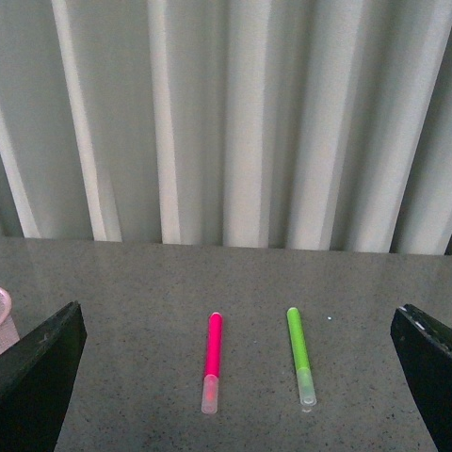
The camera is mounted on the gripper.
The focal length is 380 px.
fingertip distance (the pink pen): 355 millimeters
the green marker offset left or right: right 104 millimeters
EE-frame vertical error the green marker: down 259 millimeters
